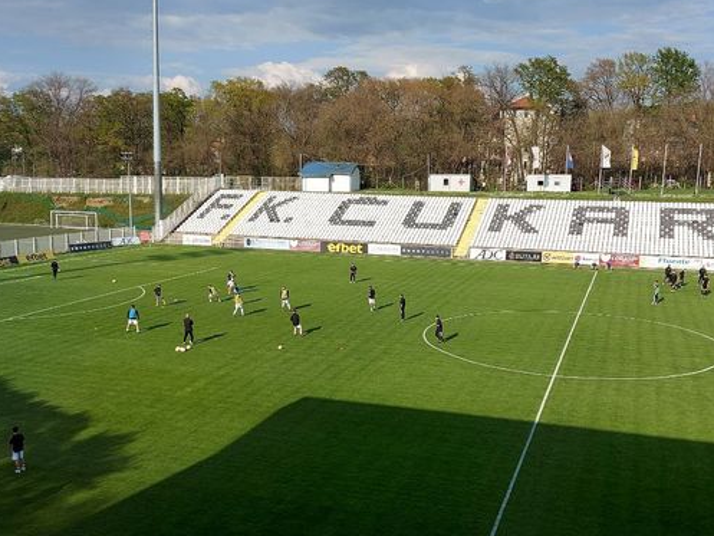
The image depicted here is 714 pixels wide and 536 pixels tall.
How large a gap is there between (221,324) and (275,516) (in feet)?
67.9

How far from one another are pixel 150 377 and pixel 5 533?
11460mm

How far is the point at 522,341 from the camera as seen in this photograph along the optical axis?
3297cm

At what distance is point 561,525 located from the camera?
15.9m

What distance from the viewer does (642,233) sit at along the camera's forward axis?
63194mm

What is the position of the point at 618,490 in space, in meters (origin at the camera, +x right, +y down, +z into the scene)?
(6.66, 5.67, 17.51)

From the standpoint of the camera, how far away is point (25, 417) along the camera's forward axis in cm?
2289

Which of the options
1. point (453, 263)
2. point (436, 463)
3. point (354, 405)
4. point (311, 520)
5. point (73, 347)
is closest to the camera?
point (311, 520)

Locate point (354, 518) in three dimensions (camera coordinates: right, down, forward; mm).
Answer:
(-65, 5837, 16238)

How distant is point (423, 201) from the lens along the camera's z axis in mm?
76838

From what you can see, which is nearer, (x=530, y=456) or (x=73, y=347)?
(x=530, y=456)

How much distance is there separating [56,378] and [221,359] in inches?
248

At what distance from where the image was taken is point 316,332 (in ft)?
112

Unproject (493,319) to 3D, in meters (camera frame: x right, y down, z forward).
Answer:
(7.37, 2.80, 37.53)

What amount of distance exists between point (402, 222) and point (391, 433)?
52.0 m

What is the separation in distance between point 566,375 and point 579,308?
14.5 m

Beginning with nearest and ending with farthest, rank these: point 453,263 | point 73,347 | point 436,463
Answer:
point 436,463
point 73,347
point 453,263

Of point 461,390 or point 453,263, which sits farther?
point 453,263

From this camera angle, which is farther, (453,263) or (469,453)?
(453,263)

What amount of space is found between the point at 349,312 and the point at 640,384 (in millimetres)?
17153

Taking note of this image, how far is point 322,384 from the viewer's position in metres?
26.2

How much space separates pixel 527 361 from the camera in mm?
29552

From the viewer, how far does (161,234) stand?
246 feet
